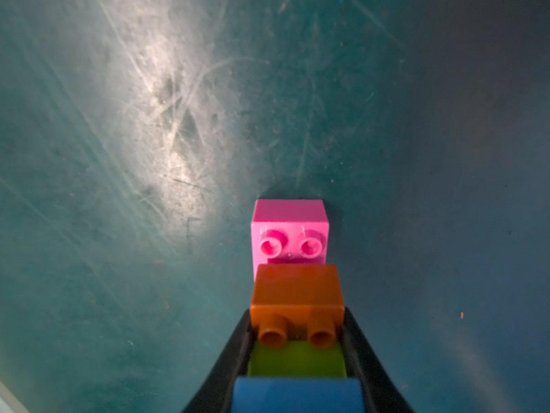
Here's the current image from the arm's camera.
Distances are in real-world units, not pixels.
The distance from point 354,173 to point 100,73 is 10.6 centimeters.
Checking point 146,293 against point 341,323, the farther from the camera turns out to be point 146,293.
Measured in 3D, the distance from point 146,293 to point 45,334 is 7.6 centimeters.
For point 293,16 versus point 45,334, the deeper object is point 45,334.
